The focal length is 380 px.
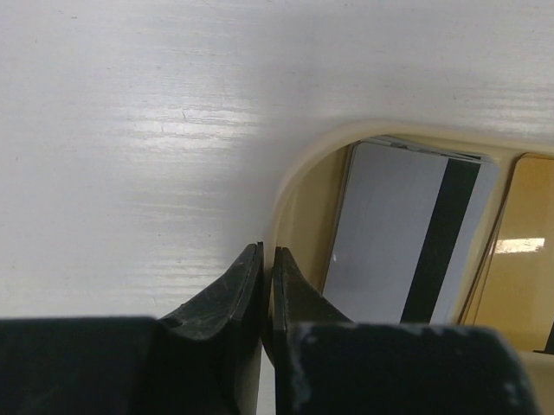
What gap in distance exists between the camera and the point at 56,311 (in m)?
0.17

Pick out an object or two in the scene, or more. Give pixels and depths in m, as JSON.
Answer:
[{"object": "oval tan tray", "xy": [293, 181], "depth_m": 0.153}, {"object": "yellow-orange card", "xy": [552, 251], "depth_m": 0.152}, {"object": "light blue card", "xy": [396, 233], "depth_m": 0.149}]

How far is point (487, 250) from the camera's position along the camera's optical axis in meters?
0.15

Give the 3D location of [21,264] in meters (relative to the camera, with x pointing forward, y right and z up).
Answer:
(0.167, -0.113, -0.025)

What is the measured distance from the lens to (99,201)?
0.16m

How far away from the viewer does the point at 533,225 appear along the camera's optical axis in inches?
5.90

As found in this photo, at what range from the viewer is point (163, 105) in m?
0.15

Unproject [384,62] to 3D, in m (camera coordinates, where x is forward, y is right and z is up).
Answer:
(0.144, 0.042, 0.056)

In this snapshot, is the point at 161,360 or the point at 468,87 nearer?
the point at 161,360

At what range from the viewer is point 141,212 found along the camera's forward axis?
16.0 cm

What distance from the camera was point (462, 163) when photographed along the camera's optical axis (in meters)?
0.14

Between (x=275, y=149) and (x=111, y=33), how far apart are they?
7.6cm

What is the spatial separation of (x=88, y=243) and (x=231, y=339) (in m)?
0.13

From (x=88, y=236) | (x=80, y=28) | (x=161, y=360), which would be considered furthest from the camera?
(x=88, y=236)

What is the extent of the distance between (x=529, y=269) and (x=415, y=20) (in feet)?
0.36

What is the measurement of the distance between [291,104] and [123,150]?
7.0cm

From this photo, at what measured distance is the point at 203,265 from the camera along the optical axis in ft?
0.54

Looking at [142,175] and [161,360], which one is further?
[142,175]
